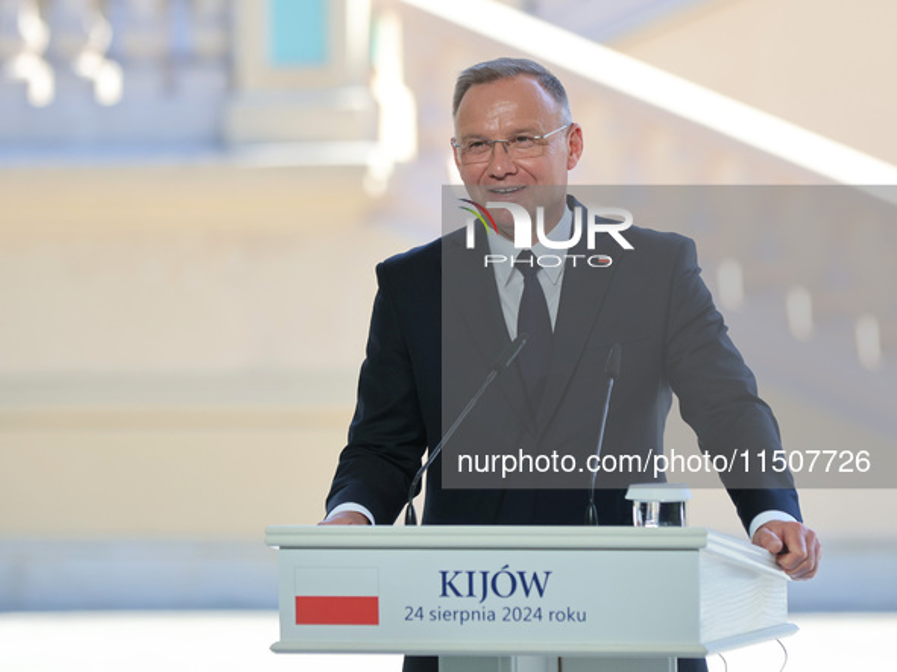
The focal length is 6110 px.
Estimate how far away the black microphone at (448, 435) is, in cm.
797.1
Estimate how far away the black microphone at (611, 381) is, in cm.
795.2
